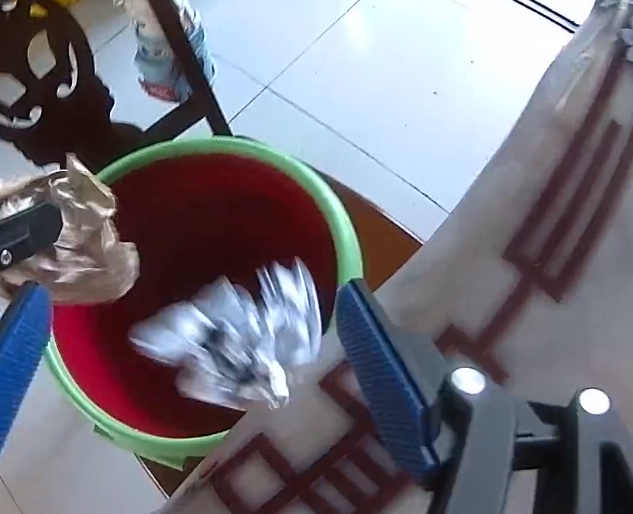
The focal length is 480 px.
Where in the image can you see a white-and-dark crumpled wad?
[237, 341]

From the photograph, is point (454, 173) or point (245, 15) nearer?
point (454, 173)

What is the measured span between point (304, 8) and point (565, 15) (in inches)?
32.27

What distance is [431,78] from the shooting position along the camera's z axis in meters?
1.140

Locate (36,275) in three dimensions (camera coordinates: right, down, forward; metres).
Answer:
(-0.119, 0.012, 0.182)

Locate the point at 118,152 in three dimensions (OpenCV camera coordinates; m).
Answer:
(-0.247, -0.129, 0.551)

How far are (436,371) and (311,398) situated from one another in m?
0.142

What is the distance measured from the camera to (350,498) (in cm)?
20.2

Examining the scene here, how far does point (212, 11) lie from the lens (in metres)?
1.297

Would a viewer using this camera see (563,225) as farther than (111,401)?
No

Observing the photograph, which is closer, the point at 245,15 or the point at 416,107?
the point at 416,107

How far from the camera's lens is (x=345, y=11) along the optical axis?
1.248 metres

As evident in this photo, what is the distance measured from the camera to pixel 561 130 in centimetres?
25.3

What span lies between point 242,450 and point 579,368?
17.0 centimetres

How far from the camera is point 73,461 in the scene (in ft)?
2.909

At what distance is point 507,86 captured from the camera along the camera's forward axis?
111.3cm

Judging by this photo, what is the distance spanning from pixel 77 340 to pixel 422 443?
1.115ft

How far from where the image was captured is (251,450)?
21.8 cm
